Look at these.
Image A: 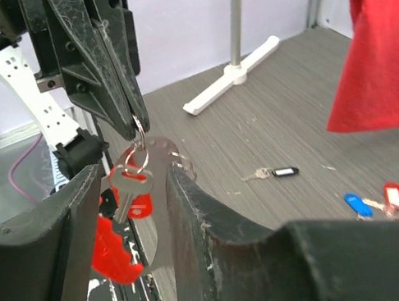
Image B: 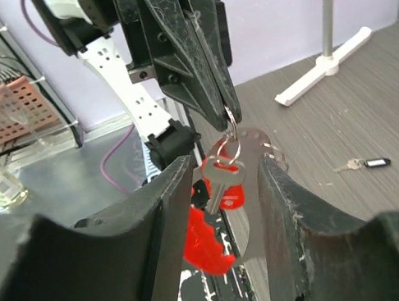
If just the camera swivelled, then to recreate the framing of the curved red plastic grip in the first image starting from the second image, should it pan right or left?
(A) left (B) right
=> B
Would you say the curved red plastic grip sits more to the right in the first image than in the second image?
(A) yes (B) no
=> B
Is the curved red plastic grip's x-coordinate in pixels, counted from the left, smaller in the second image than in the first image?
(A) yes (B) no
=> B
